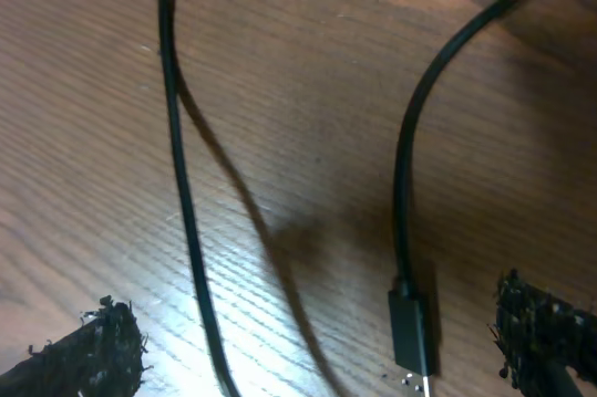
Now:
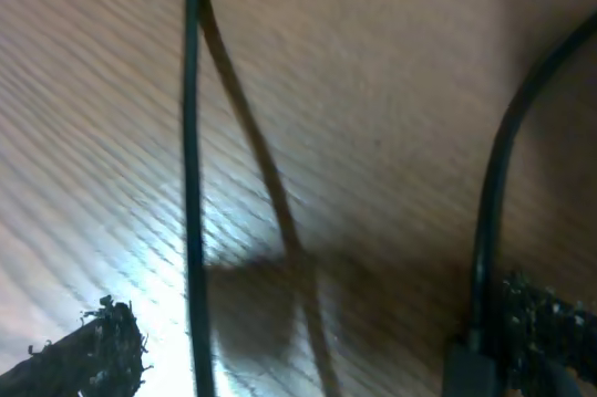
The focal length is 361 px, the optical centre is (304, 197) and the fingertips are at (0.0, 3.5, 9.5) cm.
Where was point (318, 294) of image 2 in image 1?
[293, 277]
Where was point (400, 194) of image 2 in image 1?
[340, 194]
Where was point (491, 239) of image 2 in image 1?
[402, 216]
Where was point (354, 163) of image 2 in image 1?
[303, 177]
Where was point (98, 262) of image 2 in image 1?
[125, 284]
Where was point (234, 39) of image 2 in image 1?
[204, 101]
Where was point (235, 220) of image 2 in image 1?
[224, 233]
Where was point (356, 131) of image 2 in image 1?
[301, 153]
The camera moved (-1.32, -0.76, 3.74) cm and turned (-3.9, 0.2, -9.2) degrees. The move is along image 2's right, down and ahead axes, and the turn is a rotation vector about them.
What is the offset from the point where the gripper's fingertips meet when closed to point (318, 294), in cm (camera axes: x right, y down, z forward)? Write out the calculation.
In image 1: (293, 277)
Lens distortion: small
Corrected for the turn = (293, 277) rotated by (3.9, -0.2, 9.2) degrees = (281, 249)
Disparity in y = 249 − 294 = -45 px
Pixels from centre = 249 − 197 = 52 px
Depth = (focal length × move down − pixels from centre × move ahead) / disparity = (361 × (-0.76) − 52 × 3.74) / (-45) = (-274.36 − 194.48) / (-45) = -468.84 / (-45) = 10.4 cm
Right of the camera = (x − centre x) × depth / focal length = (318 − 304) × 10.4 / 361 = 0.4 cm
Down from the camera = (y − centre y) × depth / focal length = (294 − 197) × 10.4 / 361 = 2.8 cm
From the fingertips = (right, down, depth) − fingertips = (0.4, 2.8, 10.4) − (0.0, 3.5, 9.5) = (0.4, -0.7, 0.9) cm
Between the fingers? maybe
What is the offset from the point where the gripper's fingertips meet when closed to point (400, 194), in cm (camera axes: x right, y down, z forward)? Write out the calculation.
In image 1: (340, 194)
Lens distortion: small
Corrected for the turn = (340, 194) rotated by (3.9, -0.2, 9.2) degrees = (341, 175)
Disparity in x = 341 − 400 = -59 px
Pixels from centre = 341 − 304 = 37 px
Depth = (focal length × move right − pixels from centre × move ahead) / disparity = (361 × (-1.32) − 37 × 3.74) / (-59) = (-476.52 − 138.38) / (-59) = -614.9 / (-59) = 10.4 cm
Right of the camera = (x − centre x) × depth / focal length = (400 − 304) × 10.4 / 361 = 2.8 cm
Down from the camera = (y − centre y) × depth / focal length = (194 − 197) × 10.4 / 361 = -0.1 cm
From the fingertips = (right, down, depth) − fingertips = (2.8, -0.1, 10.4) − (0.0, 3.5, 9.5) = (2.8, -3.6, 0.9) cm
Between the fingers? no
